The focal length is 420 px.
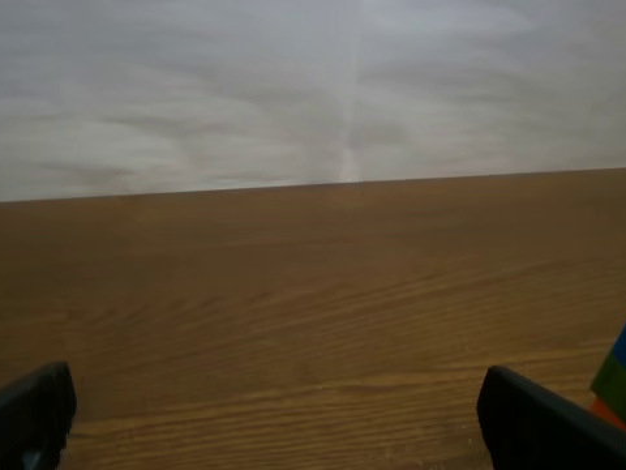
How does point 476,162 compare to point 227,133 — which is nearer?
point 227,133

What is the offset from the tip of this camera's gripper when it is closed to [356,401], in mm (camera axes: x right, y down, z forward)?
(41, 88, 222)

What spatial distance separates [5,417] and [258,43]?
56.1cm

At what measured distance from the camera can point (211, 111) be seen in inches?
22.72

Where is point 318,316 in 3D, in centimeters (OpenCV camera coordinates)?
(0.5, 7.6, 40.0)

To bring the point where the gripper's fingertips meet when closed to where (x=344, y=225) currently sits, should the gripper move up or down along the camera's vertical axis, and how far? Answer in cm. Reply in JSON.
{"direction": "up", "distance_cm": 4.9}

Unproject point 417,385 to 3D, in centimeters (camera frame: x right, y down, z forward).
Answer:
(8.1, 11.7, 33.7)

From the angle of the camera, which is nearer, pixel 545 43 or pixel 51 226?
pixel 51 226

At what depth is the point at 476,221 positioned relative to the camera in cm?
60.7

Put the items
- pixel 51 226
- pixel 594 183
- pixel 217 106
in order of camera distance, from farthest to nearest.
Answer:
pixel 594 183
pixel 217 106
pixel 51 226

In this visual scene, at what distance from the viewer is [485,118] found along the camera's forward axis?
708mm

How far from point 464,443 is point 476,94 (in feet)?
1.80

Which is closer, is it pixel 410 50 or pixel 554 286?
pixel 554 286

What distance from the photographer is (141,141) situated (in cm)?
56.8

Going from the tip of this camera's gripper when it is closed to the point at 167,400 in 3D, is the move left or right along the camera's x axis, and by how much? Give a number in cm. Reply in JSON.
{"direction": "left", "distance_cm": 9.7}

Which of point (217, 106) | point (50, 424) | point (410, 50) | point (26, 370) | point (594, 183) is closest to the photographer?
point (50, 424)

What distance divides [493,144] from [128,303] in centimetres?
62.9

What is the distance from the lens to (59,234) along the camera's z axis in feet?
1.61

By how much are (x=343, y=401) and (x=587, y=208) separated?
55.5cm

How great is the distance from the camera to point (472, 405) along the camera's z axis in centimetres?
32.6

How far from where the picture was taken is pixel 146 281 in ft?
1.39

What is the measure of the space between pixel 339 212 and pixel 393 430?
34.5cm

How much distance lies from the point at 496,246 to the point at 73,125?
0.57 m

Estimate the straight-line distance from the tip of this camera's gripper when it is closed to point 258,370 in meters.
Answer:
0.25

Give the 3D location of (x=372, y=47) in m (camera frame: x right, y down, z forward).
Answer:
(0.081, -0.261, 0.599)

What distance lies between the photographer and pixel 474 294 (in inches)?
17.80

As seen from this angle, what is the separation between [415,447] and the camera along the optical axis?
0.29 m
